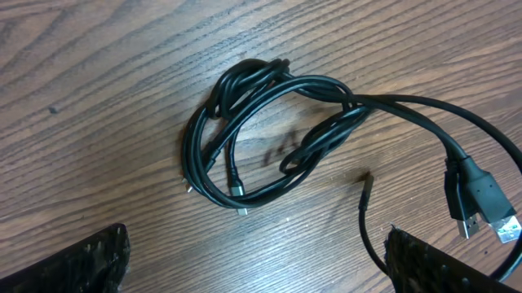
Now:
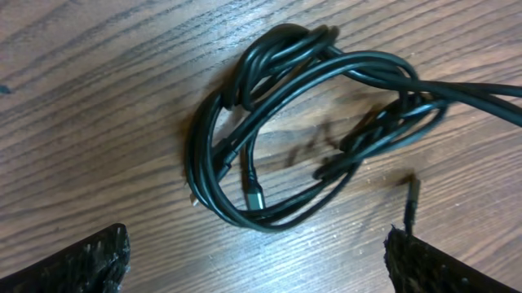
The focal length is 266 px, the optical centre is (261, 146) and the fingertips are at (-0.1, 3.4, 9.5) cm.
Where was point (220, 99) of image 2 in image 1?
[205, 112]
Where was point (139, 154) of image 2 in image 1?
[147, 157]
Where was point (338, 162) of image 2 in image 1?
[295, 155]
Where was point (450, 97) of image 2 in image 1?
[368, 104]
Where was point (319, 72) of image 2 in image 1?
[275, 91]
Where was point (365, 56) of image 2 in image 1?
[308, 79]
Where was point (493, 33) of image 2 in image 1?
[420, 60]
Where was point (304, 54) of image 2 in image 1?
[263, 79]
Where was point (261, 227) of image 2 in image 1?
[242, 204]
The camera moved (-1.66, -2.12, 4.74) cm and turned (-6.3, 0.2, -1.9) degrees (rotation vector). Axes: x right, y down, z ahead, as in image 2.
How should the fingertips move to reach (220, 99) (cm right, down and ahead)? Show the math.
In image 1: (205, 112)
Lens distortion: small
Corrected for the turn = (205, 112) rotated by (6.3, -0.2, 1.9) degrees = (205, 80)
Disparity in y = 80 − 99 = -19 px
Pixels from centre = 80 − 146 = -66 px
Depth = (focal length × move down − pixels from centre × move ahead) / disparity = (266 × (-2.12) − (-66) × 4.74) / (-19) = (-563.92 − (-312.84)) / (-19) = -251.08 / (-19) = 13.2 cm
Right of the camera = (x − centre x) × depth / focal length = (220 − 261) × 13.2 / 266 = -2.0 cm
Down from the camera = (y − centre y) × depth / focal length = (99 − 146) × 13.2 / 266 = -2.3 cm
From the fingertips = (right, down, depth) − fingertips = (-2.0, -2.3, 13.2) − (-0.1, 3.4, 9.5) = (-1.9, -5.7, 3.7) cm
Would the fingertips close on that exact spot? no
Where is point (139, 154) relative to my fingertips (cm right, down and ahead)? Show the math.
In image 1: (147, 157)
Lens distortion: small
Corrected for the turn = (147, 157) rotated by (6.3, -0.2, 1.9) degrees = (146, 124)
Disparity in y = 124 − 154 = -30 px
Pixels from centre = 124 − 146 = -22 px
Depth = (focal length × move down − pixels from centre × move ahead) / disparity = (266 × (-2.12) − (-22) × 4.74) / (-30) = (-563.92 − (-104.28)) / (-30) = -459.64 / (-30) = 15.3 cm
Right of the camera = (x − centre x) × depth / focal length = (139 − 261) × 15.3 / 266 = -7.0 cm
Down from the camera = (y − centre y) × depth / focal length = (154 − 146) × 15.3 / 266 = 0.5 cm
From the fingertips = (right, down, depth) − fingertips = (-7.0, 0.5, 15.3) − (-0.1, 3.4, 9.5) = (-6.9, -2.9, 5.8) cm
Would the fingertips close on that exact spot? no
